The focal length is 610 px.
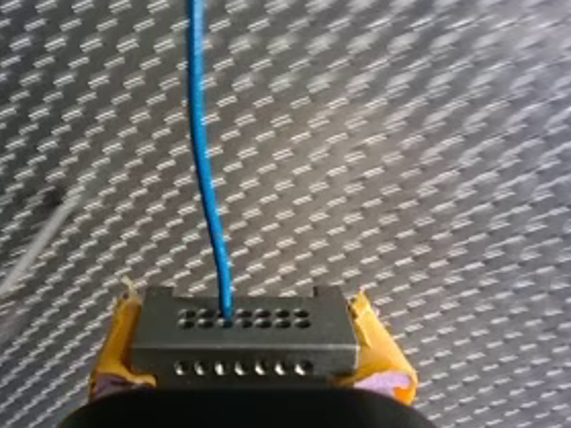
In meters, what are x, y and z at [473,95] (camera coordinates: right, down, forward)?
(0.095, -0.060, 0.326)

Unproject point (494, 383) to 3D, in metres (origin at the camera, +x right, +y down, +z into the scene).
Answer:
(0.139, 0.114, 0.424)

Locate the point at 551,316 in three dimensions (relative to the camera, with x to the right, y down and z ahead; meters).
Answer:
(0.162, 0.063, 0.392)

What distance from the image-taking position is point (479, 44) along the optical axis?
1.027 ft

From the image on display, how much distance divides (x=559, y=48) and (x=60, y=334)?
1.185ft

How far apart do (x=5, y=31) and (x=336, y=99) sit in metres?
0.18

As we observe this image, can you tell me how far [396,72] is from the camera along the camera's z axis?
32.3cm

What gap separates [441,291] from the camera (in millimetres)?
389

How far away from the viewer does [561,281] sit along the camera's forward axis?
0.38 m

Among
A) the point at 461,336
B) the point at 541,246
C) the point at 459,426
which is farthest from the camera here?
the point at 459,426

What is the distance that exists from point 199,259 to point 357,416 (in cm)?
31.9

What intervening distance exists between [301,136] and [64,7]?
142 millimetres

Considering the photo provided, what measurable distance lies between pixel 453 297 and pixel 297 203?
0.378ft

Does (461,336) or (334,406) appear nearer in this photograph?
(334,406)

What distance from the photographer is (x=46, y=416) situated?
0.48 meters

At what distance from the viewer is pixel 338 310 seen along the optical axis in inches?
4.81

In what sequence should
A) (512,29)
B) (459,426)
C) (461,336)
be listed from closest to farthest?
(512,29)
(461,336)
(459,426)

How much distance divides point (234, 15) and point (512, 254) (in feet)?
0.69

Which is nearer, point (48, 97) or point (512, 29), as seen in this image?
point (512, 29)

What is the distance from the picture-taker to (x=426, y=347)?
0.41 meters

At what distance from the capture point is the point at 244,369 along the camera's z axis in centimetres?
11.1

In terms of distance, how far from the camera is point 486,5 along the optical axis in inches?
11.99

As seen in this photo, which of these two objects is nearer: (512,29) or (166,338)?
(166,338)
